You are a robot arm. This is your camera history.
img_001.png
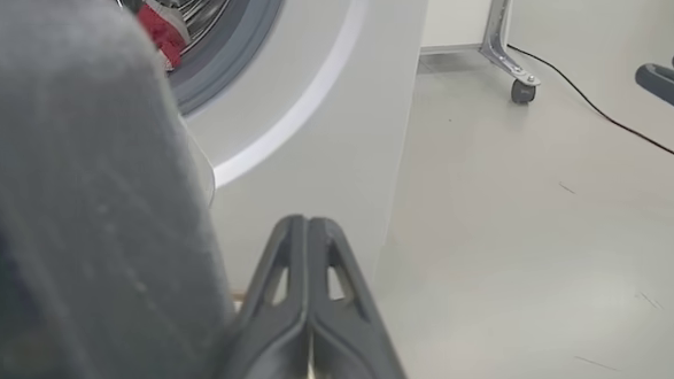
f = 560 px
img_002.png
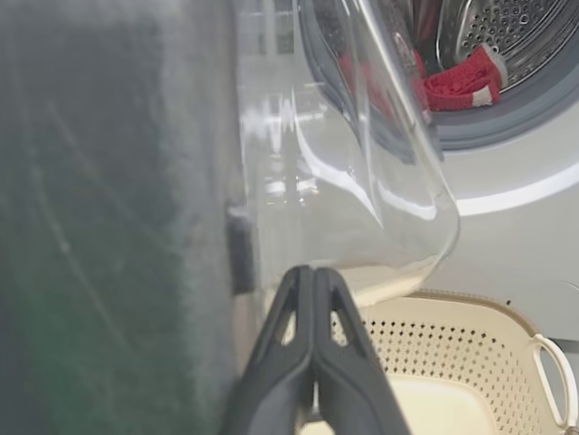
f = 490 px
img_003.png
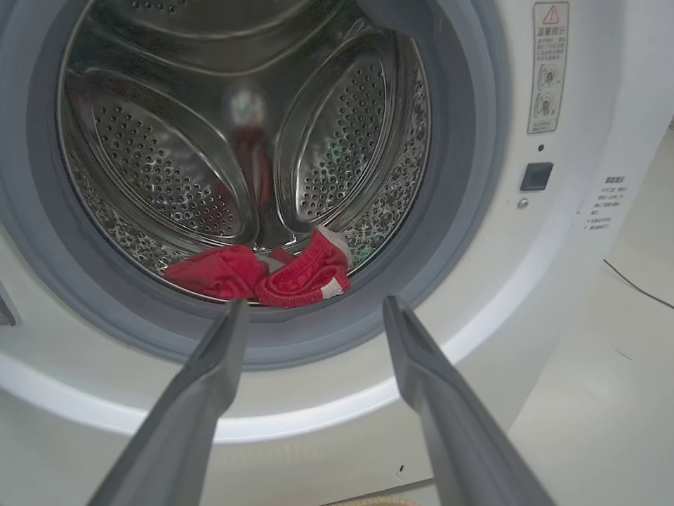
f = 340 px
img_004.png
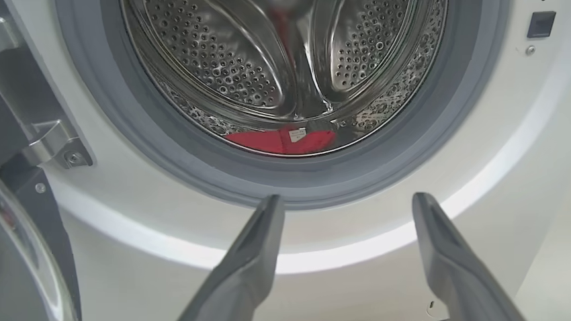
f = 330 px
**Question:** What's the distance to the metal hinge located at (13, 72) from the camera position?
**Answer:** 8.1 inches

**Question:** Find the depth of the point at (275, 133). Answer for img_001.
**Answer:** 19.8 inches

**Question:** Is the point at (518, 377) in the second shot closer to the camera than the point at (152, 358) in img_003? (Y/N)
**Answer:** N

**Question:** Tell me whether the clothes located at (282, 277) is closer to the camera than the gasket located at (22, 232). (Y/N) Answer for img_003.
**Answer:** N

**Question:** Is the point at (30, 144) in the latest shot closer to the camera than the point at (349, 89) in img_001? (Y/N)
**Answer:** Y

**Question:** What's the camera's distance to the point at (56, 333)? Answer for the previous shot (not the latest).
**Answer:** 7.7 inches

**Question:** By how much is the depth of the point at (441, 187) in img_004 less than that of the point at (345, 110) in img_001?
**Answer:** 7.9 inches

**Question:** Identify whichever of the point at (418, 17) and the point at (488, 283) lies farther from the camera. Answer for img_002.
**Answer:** the point at (418, 17)

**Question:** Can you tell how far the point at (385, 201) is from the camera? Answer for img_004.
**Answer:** 11.9 inches

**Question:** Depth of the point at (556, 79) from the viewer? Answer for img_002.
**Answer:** 18.4 inches

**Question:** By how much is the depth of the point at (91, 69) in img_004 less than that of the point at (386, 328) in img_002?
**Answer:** 13.6 inches

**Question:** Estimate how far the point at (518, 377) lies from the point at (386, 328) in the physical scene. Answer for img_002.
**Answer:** 5.8 inches

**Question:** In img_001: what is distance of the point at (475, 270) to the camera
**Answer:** 35.6 inches

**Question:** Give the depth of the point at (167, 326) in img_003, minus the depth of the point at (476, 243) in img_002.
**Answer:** -12.2 inches

